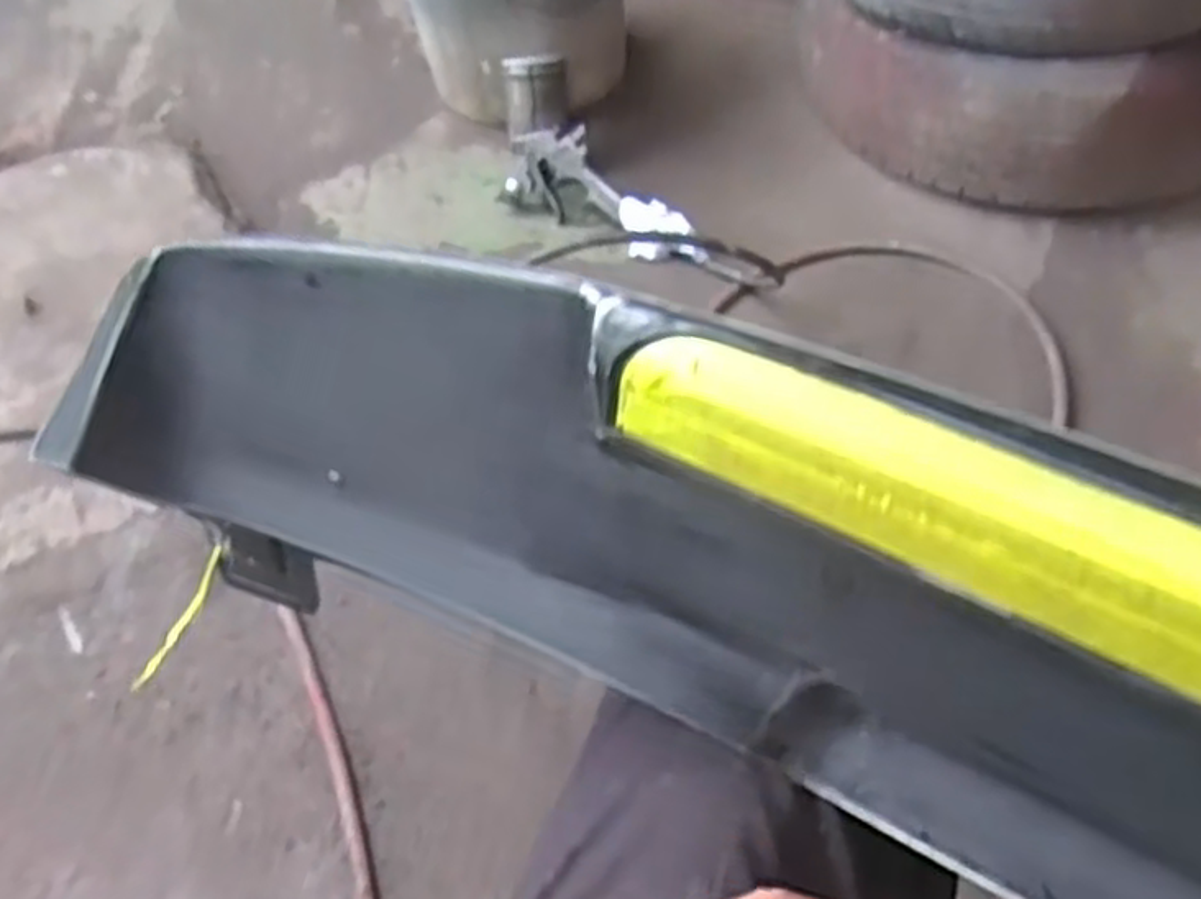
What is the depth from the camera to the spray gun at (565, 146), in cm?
125.7
